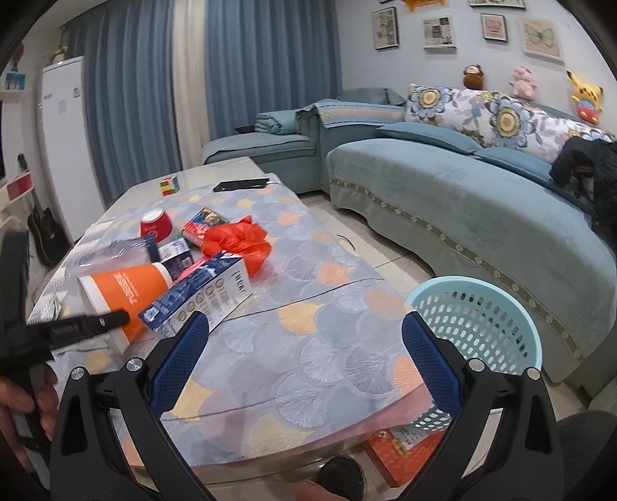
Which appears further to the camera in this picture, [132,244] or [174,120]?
[174,120]

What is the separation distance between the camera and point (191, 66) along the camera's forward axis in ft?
5.113

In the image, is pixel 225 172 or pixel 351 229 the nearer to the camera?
pixel 225 172

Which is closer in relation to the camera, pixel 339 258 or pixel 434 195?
pixel 339 258

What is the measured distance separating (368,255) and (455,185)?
50.1cm

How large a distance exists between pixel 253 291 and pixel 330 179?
47.58 inches

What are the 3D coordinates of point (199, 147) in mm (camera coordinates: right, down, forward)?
(-1076, -1023, 2015)

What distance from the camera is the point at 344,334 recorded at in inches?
9.14

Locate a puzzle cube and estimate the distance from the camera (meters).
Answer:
(169, 185), 0.725 meters

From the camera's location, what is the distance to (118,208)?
2.314 ft

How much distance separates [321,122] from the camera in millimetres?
1241

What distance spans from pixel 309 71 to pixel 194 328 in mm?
2803

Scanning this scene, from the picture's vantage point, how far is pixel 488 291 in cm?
35.3

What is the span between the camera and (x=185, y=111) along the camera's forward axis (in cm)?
177.1

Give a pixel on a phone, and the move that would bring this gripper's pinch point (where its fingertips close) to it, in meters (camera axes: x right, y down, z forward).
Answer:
[241,185], offset (-0.199, -0.230, 0.537)

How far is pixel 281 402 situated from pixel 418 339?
140mm

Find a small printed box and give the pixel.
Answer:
(204, 223)

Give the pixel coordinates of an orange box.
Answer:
[405,451]

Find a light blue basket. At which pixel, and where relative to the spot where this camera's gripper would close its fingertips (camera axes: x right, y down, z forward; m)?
(478, 327), offset (0.350, 0.123, 0.250)

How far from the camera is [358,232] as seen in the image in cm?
121.1

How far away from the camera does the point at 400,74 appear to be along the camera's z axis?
1520 mm

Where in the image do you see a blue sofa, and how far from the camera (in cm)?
[462,200], 63.6 cm

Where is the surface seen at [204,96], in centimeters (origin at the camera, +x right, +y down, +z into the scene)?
(-101.2, -150.5, 180.3)
